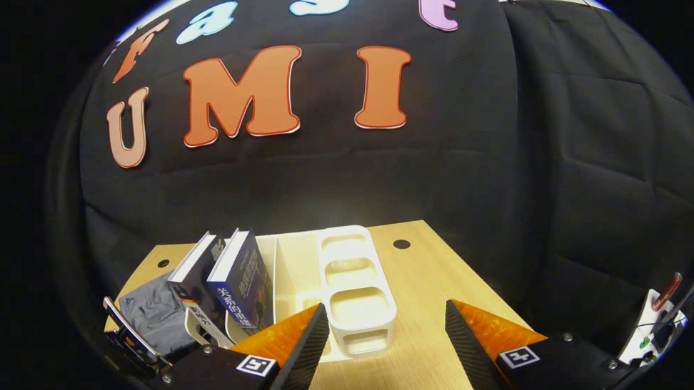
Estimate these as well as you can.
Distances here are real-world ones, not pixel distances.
> The point at <405, 294> and the point at <516, 122>: distance?
83.9 cm
> is the camera less than 30 cm away from the point at <405, 294>
Write 1 for yes and 0 for no.
0
> Need depth of the point at <419, 266> from the camera.
56.2 cm
> How far away from the viewer does the point at <328, 90> sit?
58.0 cm
> From this vantage point, how far off is the point at <516, 122>?
69.0 cm
> depth of the point at <439, 353>
28.7 cm
> distance camera the point at <257, 219>
73.3 cm
